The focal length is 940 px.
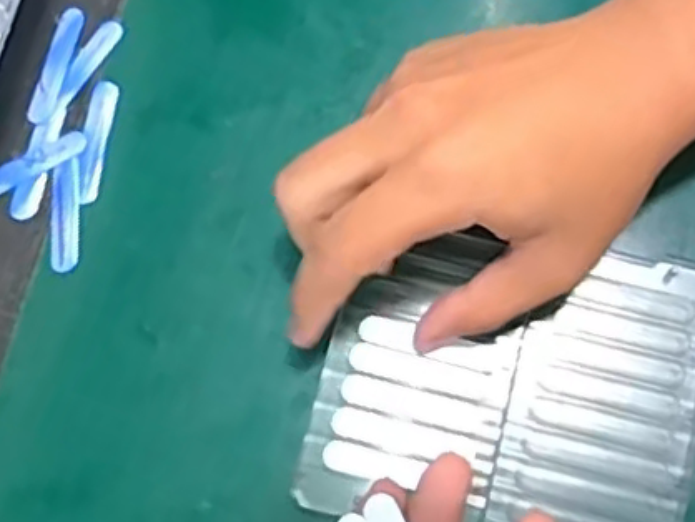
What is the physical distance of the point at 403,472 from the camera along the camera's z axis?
1.098 feet

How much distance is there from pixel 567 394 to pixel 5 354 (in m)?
0.210

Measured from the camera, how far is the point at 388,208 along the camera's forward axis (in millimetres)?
285

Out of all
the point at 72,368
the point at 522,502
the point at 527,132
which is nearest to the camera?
the point at 527,132

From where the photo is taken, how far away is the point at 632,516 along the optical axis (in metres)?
0.325

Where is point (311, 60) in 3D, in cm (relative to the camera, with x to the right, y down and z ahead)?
(-1.4, -8.2, 38.4)

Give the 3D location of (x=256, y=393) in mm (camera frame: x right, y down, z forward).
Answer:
(-33, 49, 356)

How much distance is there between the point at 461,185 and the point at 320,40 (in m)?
0.135

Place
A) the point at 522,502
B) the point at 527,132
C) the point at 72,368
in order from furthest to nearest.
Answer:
the point at 72,368 → the point at 522,502 → the point at 527,132

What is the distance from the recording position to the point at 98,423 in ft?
1.165

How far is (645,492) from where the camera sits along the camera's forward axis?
32.6 cm

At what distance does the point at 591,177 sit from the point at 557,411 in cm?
9.5

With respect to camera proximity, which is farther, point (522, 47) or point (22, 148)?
point (22, 148)

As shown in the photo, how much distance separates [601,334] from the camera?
34.2 centimetres

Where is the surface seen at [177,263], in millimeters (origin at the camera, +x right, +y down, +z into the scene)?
(-65, 1, 371)

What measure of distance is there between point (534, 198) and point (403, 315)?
3.21 inches

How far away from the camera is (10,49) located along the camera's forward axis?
1.306ft

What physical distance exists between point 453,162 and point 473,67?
0.038 m

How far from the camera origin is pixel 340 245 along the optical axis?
295mm

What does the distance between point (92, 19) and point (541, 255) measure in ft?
0.710

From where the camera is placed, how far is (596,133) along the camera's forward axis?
28.3cm

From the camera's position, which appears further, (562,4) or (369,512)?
(562,4)

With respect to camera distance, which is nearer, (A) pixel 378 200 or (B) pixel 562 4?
(A) pixel 378 200
